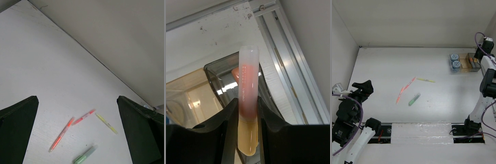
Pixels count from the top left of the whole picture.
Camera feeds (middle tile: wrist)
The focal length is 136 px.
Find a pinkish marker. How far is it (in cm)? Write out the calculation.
Location: (248, 85)
Opposite edges: (247, 155), (249, 46)
Size in the image = sqrt((249 - 247)**2 + (155 - 46)**2) = 109 px
Actual size ~ 11.9 cm
Depth = focal length * actual size / size in the image = 136 * 11.9 / 109 = 14.8 cm
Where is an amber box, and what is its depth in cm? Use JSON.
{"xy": [181, 92], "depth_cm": 26.2}
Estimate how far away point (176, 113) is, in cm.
22.2
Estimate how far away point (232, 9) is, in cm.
28.5
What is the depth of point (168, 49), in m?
0.279
